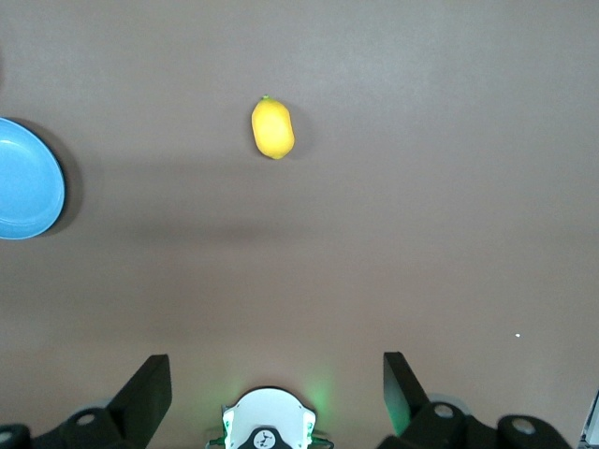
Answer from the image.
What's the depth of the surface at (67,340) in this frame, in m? Estimated at 0.702 m.
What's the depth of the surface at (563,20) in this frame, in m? Estimated at 0.517 m.
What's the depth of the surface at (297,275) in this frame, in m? Estimated at 0.651 m.
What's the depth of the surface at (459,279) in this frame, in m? Estimated at 0.652 m.
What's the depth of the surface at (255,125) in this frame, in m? Estimated at 0.531 m.
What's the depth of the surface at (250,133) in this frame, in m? Estimated at 0.572 m.
